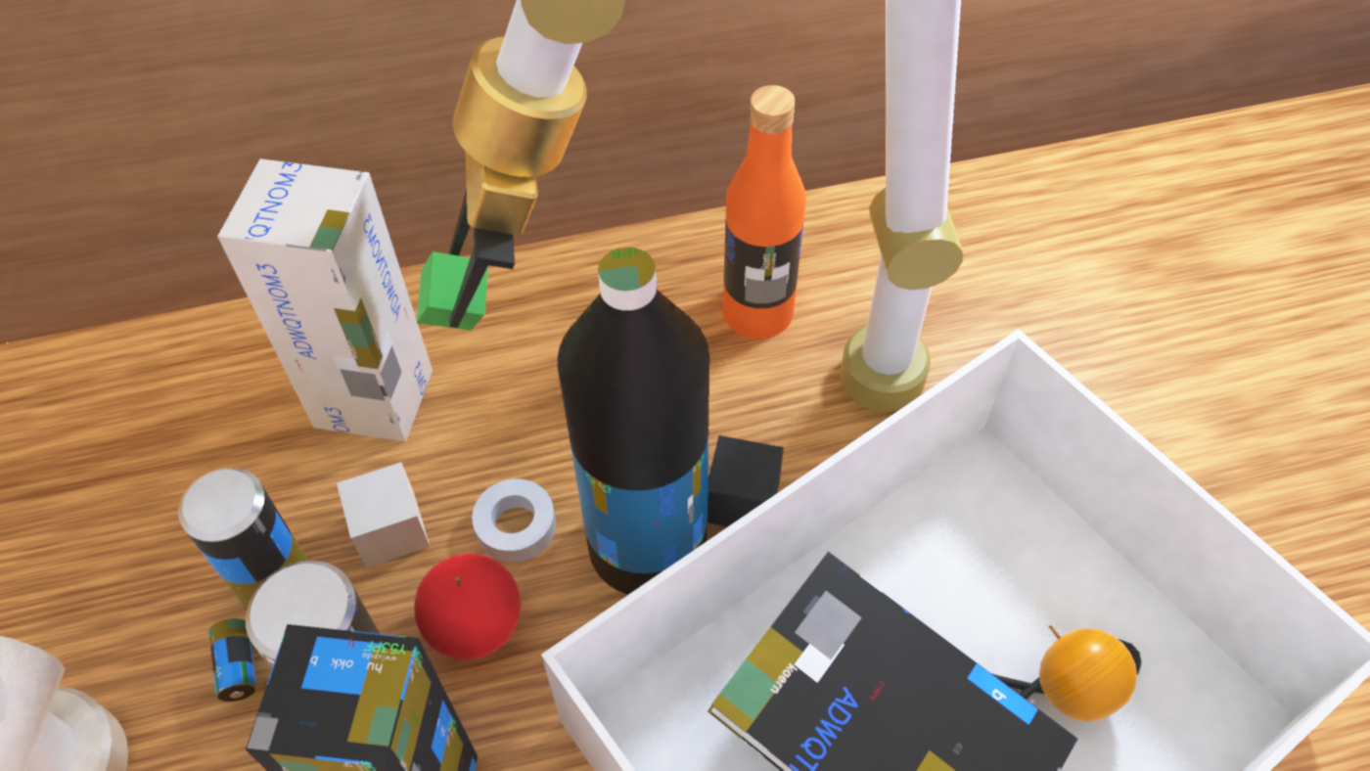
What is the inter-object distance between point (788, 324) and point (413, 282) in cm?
32.6

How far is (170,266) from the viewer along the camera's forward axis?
1.05m

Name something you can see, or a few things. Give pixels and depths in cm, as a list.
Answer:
- cube (445, 292): 76.4 cm

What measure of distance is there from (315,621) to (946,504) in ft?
1.50

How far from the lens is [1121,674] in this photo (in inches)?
28.83

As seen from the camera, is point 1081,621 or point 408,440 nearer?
point 1081,621

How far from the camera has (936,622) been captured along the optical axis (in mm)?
818

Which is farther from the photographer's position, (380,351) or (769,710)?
(380,351)

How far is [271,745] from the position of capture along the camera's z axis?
0.57 metres

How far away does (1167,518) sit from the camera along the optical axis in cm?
78.1

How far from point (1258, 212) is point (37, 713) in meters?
1.03

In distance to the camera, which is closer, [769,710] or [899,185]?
[769,710]

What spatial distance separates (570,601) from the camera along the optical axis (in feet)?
2.73

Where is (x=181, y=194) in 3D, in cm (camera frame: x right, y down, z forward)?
(-42.9, -16.3, 98.8)

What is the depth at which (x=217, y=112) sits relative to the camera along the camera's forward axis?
3.053 feet

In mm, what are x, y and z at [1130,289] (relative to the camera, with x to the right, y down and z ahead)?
(382, -83, 993)

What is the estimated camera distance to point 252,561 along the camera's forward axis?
2.457 ft

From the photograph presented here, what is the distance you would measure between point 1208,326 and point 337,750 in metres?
0.76
